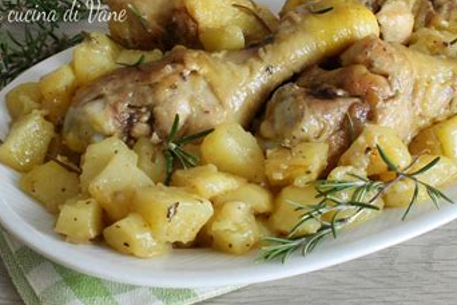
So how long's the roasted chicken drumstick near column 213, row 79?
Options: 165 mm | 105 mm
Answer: 165 mm
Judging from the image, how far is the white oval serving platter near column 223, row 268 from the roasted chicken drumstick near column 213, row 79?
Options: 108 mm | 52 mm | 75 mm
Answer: 108 mm
